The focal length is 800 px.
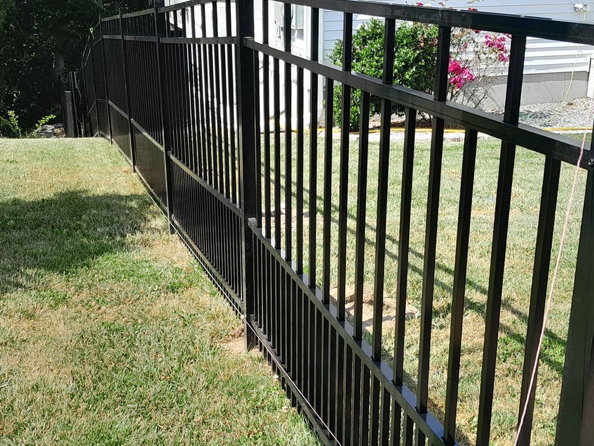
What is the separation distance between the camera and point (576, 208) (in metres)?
6.88

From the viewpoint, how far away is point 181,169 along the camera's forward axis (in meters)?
5.99

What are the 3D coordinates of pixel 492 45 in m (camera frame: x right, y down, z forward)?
(2.75, -2.49, 11.35)

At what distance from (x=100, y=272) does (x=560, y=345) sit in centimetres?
302

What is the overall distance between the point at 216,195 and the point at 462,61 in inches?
286

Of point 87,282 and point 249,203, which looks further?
point 87,282

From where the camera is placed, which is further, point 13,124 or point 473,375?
point 13,124

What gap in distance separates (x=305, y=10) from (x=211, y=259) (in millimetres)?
6982

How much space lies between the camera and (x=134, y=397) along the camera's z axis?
3801 mm

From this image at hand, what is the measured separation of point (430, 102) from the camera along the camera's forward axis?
2.14 meters

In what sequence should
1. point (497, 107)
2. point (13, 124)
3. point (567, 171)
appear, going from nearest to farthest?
point (567, 171) → point (497, 107) → point (13, 124)

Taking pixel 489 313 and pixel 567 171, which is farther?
pixel 567 171

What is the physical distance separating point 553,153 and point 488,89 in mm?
10621

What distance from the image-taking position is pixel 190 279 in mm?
5370

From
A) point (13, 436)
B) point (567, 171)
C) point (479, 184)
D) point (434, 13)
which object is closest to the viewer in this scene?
point (434, 13)

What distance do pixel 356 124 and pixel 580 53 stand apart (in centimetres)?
508

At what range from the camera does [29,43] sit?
23.9 m

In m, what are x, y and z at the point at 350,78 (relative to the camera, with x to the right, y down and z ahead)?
(0.18, -0.48, 2.70)

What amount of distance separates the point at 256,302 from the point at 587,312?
2909 mm

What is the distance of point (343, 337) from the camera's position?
306 cm

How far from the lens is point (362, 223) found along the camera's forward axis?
9.06 feet

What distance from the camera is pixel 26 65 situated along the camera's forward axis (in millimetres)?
24218

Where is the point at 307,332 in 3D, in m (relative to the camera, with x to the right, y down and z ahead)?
(0.05, 0.48, 3.53)
